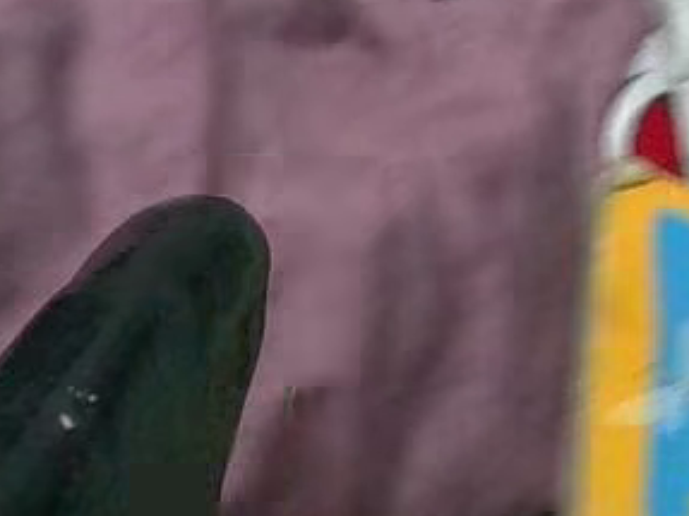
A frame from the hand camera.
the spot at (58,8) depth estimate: 19 cm
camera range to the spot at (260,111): 20 cm
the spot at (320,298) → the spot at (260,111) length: 5 cm
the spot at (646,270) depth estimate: 24 cm
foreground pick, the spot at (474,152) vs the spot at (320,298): the spot at (320,298)
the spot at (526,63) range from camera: 23 cm
